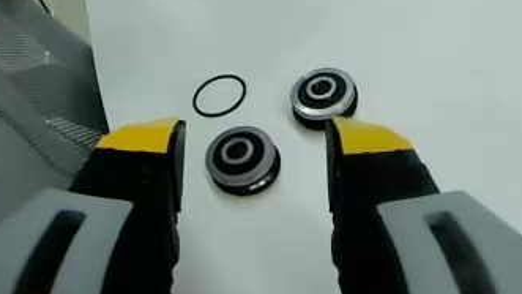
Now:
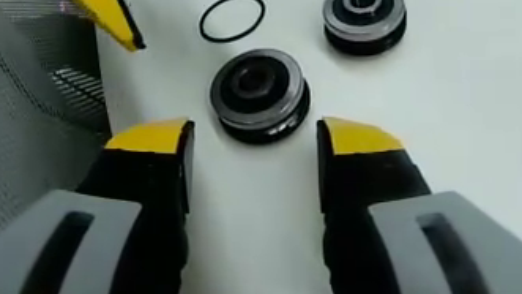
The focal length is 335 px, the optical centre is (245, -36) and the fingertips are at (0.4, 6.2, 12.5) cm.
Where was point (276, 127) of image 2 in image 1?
[256, 183]
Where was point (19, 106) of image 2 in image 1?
[36, 164]
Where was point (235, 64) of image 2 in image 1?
[223, 138]
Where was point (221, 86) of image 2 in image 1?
[213, 155]
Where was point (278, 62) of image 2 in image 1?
[255, 137]
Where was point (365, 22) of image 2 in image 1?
[323, 106]
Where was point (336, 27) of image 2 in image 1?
[301, 110]
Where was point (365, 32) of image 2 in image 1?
[323, 113]
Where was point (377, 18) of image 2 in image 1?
[333, 101]
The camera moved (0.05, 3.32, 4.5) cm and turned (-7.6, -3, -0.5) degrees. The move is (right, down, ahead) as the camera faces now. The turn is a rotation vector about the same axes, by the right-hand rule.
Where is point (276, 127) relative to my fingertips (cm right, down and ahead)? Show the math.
Match in image 1: (256, 183)
Lens distortion: too large to triangulate
Depth ≈ 12.2 cm
Right of the camera ≈ 1.2 cm
Down from the camera ≈ 6.4 cm
From the fingertips = (right, down, depth) - fingertips = (1.2, 6.4, 12.2) - (0.4, 6.2, 12.5) = (0.8, 0.2, -0.3) cm
Between the fingers? yes
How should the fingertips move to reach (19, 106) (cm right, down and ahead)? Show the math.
Match in image 1: (36, 164)
Lens distortion: too large to triangulate
Depth ≈ 15.5 cm
Right of the camera ≈ -13.6 cm
Down from the camera ≈ 8.5 cm
From the fingertips = (right, down, depth) - fingertips = (-13.6, 8.5, 15.5) - (0.4, 6.2, 12.5) = (-14.0, 2.3, 3.0) cm
Between the fingers? no
